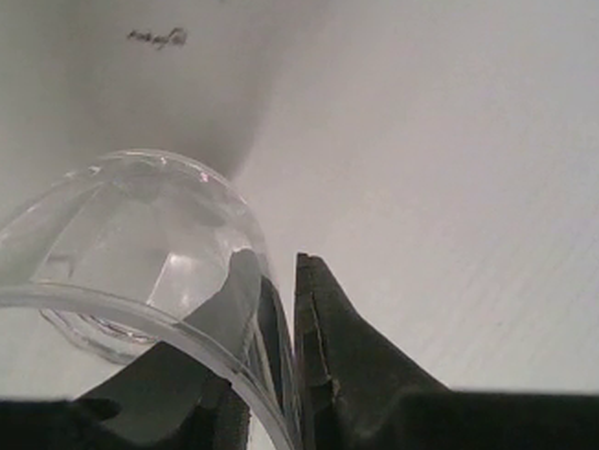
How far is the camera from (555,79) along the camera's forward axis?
18.9 cm

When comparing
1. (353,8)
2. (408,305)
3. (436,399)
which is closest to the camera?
(436,399)

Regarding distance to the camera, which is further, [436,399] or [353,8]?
[353,8]

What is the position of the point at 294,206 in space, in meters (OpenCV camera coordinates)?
(-0.001, -0.005, 0.202)

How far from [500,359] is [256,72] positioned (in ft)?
0.351

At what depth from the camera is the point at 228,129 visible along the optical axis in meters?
0.197

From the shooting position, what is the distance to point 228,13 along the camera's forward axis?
18.9 cm

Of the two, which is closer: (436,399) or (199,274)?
(436,399)

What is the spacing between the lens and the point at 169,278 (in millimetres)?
190

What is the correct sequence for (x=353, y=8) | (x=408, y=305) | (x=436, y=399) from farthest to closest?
(x=408, y=305) → (x=353, y=8) → (x=436, y=399)

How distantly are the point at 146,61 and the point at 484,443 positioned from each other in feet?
0.579

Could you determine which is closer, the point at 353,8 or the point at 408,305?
the point at 353,8

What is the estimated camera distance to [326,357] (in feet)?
0.310

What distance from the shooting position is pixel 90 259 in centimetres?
18.5

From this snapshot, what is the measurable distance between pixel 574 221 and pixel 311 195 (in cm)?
7.2

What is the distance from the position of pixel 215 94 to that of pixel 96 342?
0.247ft

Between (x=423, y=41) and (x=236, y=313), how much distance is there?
4.18 inches

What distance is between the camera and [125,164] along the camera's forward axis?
0.198m

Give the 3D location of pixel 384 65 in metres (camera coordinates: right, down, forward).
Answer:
(0.023, -0.042, 0.191)

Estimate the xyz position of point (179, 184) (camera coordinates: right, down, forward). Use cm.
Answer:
(-3.2, -1.1, 18.9)

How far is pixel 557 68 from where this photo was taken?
18.9 centimetres

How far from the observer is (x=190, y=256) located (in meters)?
0.190

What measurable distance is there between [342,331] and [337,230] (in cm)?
10.1
